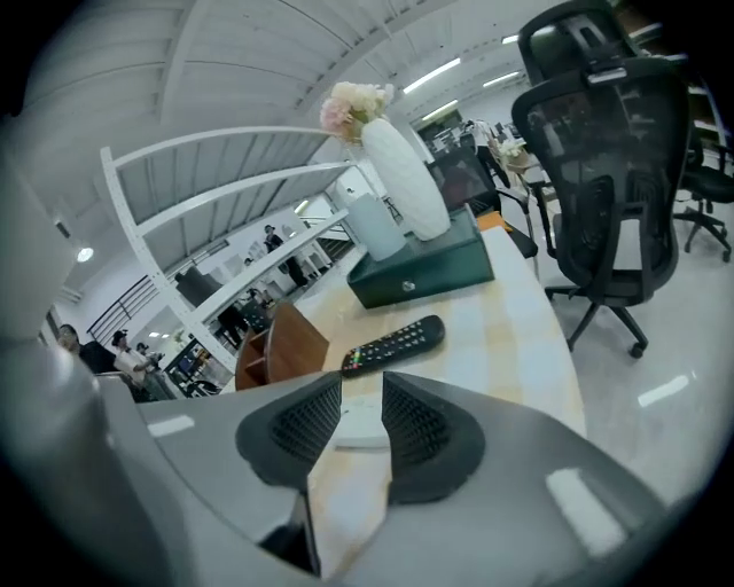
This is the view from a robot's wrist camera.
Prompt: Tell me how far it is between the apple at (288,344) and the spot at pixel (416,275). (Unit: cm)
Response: I can't find the apple in this picture.

Prompt: Point to the black remote.
Response: (395,343)

